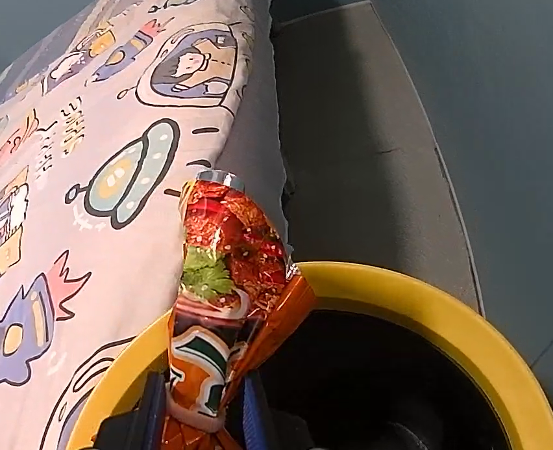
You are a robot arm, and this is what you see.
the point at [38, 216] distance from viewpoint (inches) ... 19.6
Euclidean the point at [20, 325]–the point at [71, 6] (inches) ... 63.3
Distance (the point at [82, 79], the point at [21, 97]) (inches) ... 15.7
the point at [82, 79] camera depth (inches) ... 28.8
